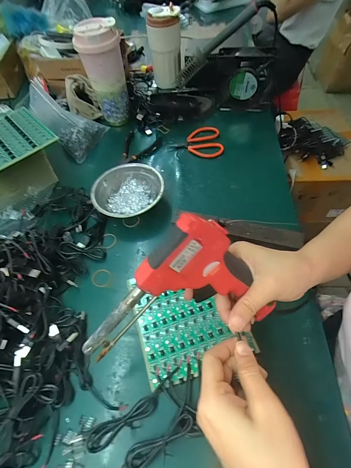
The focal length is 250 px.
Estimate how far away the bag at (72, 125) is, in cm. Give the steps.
Opposite edges: (30, 80), (107, 131)
Physical size ≈ 19.6 cm
Apparent size = √((107 − 30)² + (131 − 80)²) = 92 px
Depth = focal length × physical size ÷ apparent size = 250 × 19.6 ÷ 92 = 53.3 cm
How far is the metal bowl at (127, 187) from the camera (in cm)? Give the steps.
Opposite edges: (90, 190), (164, 190)
Physical size ≈ 13.2 cm
Apparent size = 164 − 90 = 74 px
Depth = focal length × physical size ÷ apparent size = 250 × 13.2 ÷ 74 = 44.6 cm
